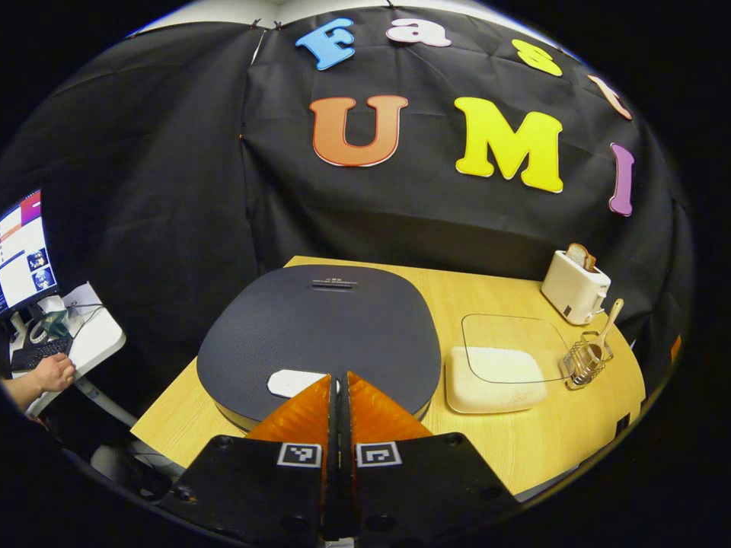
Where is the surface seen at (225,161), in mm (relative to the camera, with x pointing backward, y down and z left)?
(-644, -444, 466)

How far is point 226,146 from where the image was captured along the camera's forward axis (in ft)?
2.037

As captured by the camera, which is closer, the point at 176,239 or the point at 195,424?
the point at 195,424

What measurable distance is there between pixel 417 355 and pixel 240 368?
0.125m

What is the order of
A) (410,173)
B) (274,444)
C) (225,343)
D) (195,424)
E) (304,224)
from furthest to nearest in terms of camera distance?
(304,224), (410,173), (195,424), (225,343), (274,444)

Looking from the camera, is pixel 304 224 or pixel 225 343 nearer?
pixel 225 343

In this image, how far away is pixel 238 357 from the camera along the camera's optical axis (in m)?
0.146

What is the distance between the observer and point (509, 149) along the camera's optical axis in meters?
0.491

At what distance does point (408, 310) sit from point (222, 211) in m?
0.777

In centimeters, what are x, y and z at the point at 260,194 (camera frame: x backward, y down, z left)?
(-74.3, -31.7, 35.7)

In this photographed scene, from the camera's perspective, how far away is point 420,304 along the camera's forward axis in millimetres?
219

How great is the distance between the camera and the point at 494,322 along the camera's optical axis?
359 millimetres

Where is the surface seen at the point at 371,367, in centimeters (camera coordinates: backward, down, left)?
(-15.1, 7.1, -0.5)

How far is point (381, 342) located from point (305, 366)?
0.059 meters

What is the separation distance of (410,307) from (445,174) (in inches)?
21.11

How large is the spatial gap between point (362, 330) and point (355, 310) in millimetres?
28

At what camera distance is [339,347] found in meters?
0.166

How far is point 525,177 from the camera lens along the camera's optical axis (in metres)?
0.511

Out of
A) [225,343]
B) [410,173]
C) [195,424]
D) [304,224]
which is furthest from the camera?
[304,224]

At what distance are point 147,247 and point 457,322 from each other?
3.048 feet

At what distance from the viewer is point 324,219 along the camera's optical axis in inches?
28.78

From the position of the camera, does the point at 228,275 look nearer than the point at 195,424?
No

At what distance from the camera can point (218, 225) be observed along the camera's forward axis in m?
0.715
